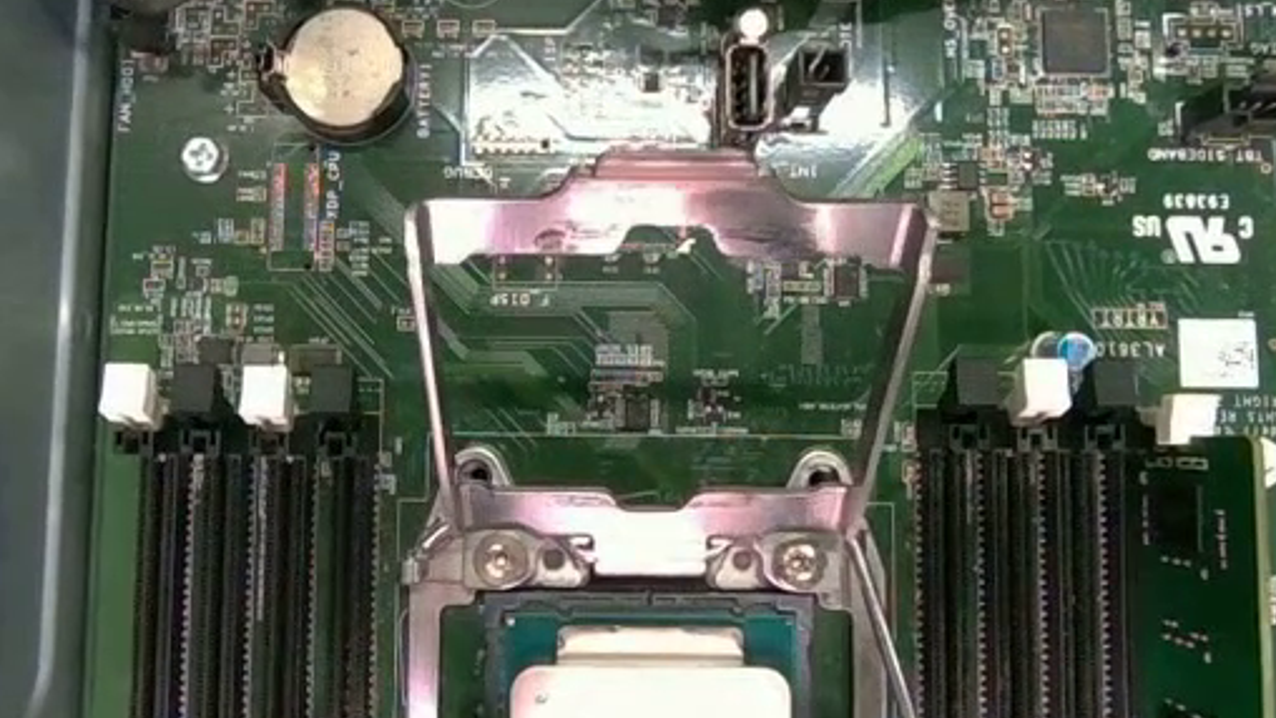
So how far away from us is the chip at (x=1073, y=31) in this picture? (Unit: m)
0.167
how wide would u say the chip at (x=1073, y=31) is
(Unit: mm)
11
